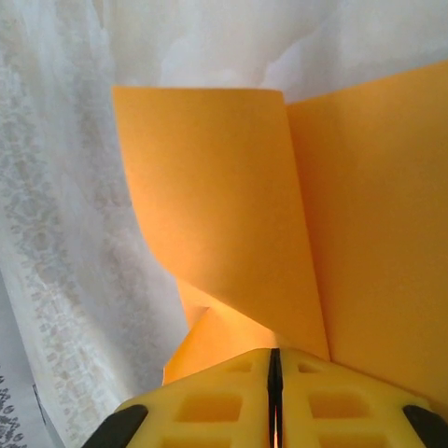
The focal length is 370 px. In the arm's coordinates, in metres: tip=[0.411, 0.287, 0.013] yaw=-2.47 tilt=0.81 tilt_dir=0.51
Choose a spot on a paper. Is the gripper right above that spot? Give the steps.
Paper: at (409, 173)
Going straight down, the gripper lands at: (283, 362)
Error right in the picture ≈ 0.028 m
Error up in the picture ≈ 0.053 m
Picture right, in the arm's axes = (cos(yaw), sin(yaw)) = (cos(-2.47), sin(-2.47)) = (-0.783, -0.622)
Picture up, in the arm's axes = (-sin(yaw), cos(yaw)) = (0.622, -0.783)
Move = error right × picture right + error up × picture up = 0.028 × (-0.783, -0.622) + 0.053 × (0.622, -0.783) = (0.011, -0.059) m
New position = tip + move = (0.411, 0.287) + (0.011, -0.059) = (0.422, 0.228) m
Length of the move = √(0.011² + (-0.059)²) = 0.060 m
Lined up (within 0.02 m)? 0.060 ≥ 0.02, so no
